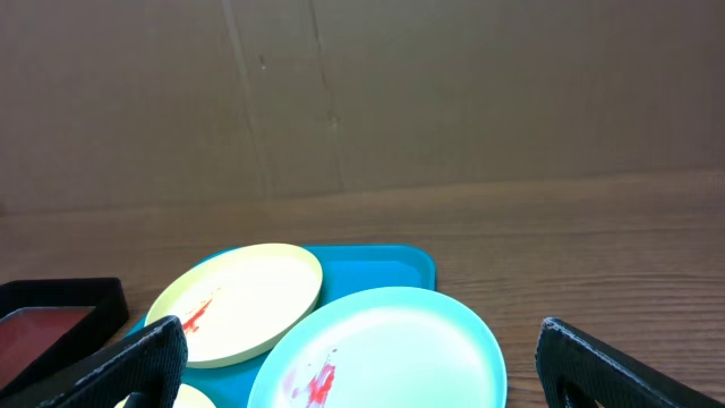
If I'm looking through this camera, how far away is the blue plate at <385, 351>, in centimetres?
30.4 cm
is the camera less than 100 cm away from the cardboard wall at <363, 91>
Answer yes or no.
yes
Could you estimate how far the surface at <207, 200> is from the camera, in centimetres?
71.5 cm
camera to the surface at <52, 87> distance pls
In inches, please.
26.6 in
